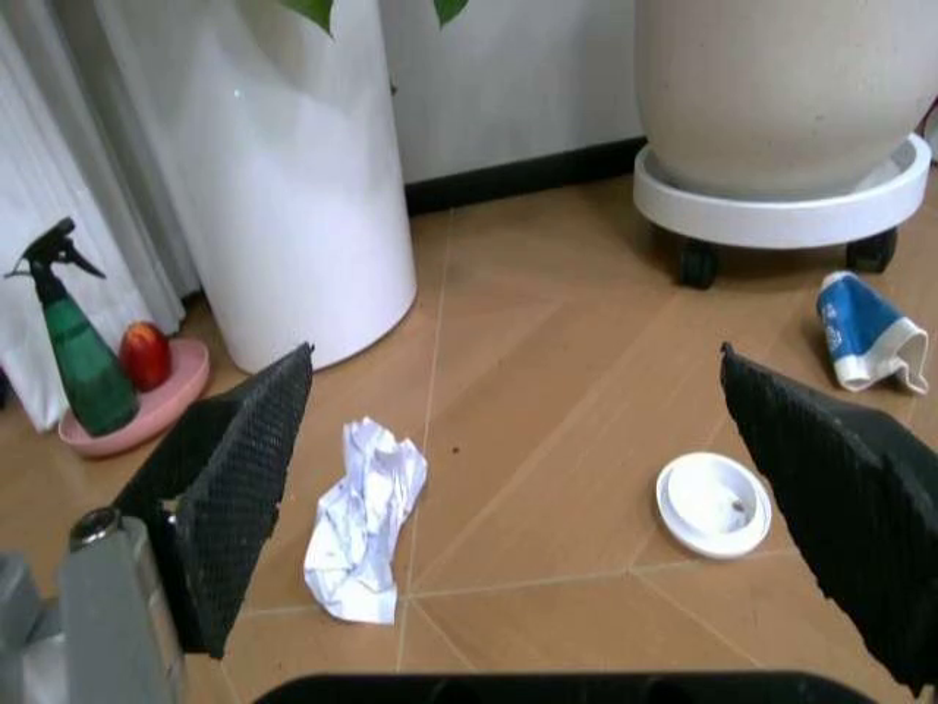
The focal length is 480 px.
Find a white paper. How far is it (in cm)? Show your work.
Pixel: (362, 512)
Edges: (318, 510), (398, 528)
Size in the image = √((398 − 318)² + (528 − 510)²) = 82 px
Physical size ≈ 8.2 cm
Depth = focal length × physical size / size in the image = 480 × 8.2 / 82 = 48.0 cm
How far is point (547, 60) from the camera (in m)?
1.032
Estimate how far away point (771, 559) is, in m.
0.401
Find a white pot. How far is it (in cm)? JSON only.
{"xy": [268, 118], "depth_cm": 58.6}
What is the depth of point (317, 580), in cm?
42.9
